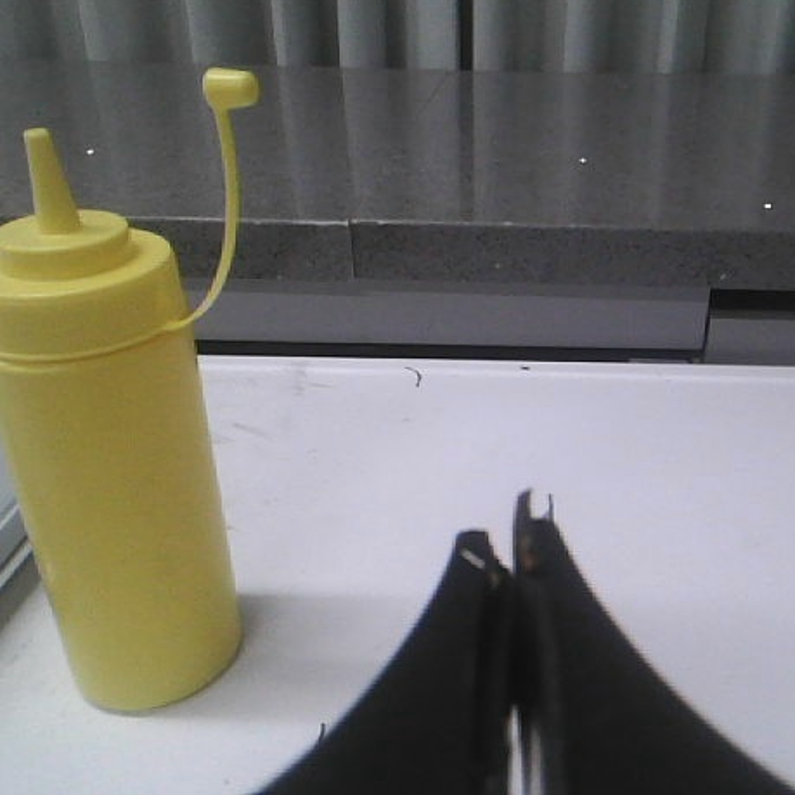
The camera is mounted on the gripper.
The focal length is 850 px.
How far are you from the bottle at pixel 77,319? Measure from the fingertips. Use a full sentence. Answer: From the fingertips, the distance to the bottle at pixel 77,319 comes to 7.1 inches.
